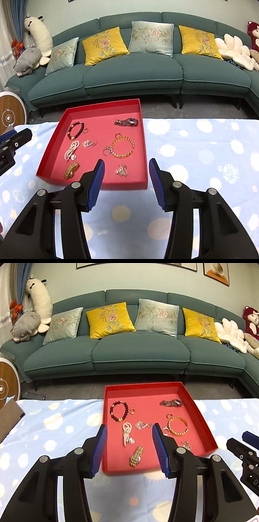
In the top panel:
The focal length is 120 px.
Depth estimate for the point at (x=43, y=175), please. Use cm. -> about 22.1 cm
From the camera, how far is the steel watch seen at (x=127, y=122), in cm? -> about 33.2 cm
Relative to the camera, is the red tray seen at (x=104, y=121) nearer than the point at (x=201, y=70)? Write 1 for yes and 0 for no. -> 1
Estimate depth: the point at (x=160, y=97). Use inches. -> about 44.1 in
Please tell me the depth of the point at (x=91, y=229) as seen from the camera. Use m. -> about 0.164 m
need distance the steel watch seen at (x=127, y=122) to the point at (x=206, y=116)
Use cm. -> about 84.1 cm
